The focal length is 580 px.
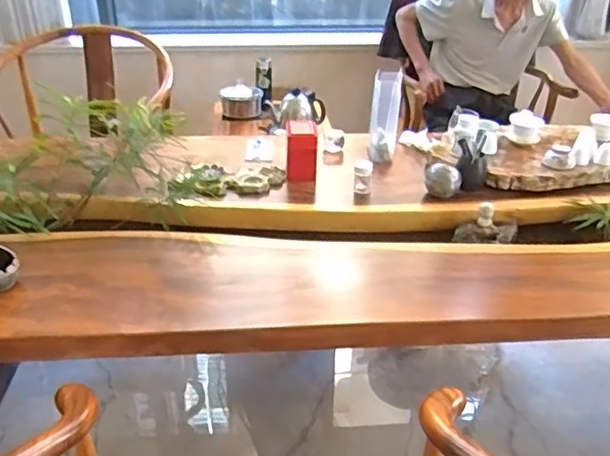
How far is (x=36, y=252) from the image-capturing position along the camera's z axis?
1.216 meters

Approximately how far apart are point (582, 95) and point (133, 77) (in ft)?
5.677

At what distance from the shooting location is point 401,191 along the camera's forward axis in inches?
62.86

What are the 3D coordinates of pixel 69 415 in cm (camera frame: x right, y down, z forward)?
(-33.3, 26.5, 80.2)

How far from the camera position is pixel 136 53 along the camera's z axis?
2324 millimetres

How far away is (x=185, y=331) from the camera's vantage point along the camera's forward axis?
1025 millimetres

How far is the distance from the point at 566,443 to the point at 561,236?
0.650 m

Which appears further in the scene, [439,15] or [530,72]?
[530,72]

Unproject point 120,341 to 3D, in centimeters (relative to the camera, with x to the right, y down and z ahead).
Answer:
(-32.5, 20.1, 100.8)

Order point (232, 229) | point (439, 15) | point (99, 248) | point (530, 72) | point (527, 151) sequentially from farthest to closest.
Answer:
point (530, 72), point (439, 15), point (527, 151), point (232, 229), point (99, 248)

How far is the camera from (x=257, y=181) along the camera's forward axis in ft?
4.895

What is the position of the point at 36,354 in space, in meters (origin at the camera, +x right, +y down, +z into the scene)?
(-0.471, 0.221, 0.999)

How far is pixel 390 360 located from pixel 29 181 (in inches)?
47.90

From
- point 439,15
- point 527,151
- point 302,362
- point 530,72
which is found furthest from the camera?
point 530,72

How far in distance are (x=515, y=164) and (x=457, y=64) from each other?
0.782 m

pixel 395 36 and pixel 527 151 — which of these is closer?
pixel 527 151

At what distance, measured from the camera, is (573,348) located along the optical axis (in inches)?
75.15

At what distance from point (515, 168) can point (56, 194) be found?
117.6cm

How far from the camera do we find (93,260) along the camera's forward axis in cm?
119.5

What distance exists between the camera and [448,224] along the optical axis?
1395 mm

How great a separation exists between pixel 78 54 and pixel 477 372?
200.7cm

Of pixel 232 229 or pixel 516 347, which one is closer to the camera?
pixel 232 229

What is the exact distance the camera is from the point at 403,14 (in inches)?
89.56
